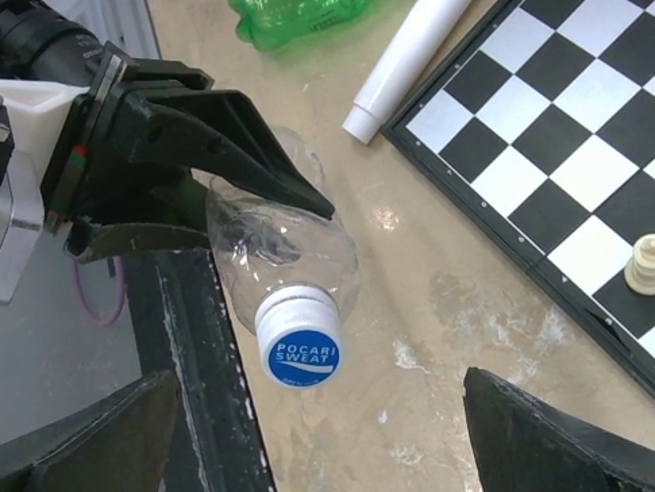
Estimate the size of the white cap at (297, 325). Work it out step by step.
Real size ~ 3.6 cm
Opposite edges: (295, 284), (301, 387)
Apparent size = sqrt((301 - 295)**2 + (387 - 284)**2) = 103 px
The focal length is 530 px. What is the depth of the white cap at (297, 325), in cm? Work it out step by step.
Distance from the camera = focal length * real size / apparent size = 530 * 3.6 / 103 = 18.5 cm
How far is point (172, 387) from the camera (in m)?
0.150
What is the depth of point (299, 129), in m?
0.465
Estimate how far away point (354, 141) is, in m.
0.434
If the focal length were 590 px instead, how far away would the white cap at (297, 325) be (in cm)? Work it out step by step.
Distance from the camera = focal length * real size / apparent size = 590 * 3.6 / 103 = 20.6 cm
